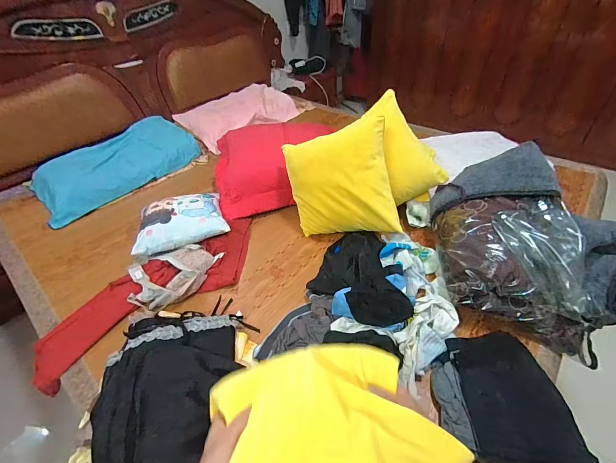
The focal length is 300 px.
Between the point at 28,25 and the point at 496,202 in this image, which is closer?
the point at 496,202

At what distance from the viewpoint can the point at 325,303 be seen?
0.799m

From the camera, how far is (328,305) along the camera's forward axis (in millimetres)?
800

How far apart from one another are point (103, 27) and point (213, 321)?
155.4 centimetres

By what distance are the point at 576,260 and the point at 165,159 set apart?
1489 mm

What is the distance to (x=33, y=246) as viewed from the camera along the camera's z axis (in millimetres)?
1068

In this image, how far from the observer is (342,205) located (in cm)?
92.2

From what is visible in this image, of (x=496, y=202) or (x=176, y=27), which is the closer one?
(x=496, y=202)

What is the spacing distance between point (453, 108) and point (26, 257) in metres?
2.604

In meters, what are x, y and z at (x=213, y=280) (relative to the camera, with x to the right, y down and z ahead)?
(-0.284, 0.146, 0.900)

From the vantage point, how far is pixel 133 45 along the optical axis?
152.8 cm

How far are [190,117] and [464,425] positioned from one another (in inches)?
71.11

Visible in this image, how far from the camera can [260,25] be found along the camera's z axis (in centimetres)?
197.9

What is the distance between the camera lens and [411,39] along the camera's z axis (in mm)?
2188

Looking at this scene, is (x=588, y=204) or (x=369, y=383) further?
(x=588, y=204)

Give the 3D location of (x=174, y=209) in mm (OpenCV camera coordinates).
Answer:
(-455, -76, 1016)

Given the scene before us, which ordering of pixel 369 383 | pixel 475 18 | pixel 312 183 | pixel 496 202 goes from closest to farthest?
pixel 369 383 → pixel 496 202 → pixel 312 183 → pixel 475 18

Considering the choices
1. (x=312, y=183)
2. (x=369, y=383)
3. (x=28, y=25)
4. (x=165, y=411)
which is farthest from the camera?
(x=28, y=25)

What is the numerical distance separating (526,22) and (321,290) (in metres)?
1.992

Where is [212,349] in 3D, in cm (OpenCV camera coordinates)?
(-22.6, 27.6, 70.4)

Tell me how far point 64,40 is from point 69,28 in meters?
0.065

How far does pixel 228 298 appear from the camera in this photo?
875mm

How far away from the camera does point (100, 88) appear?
1493 millimetres
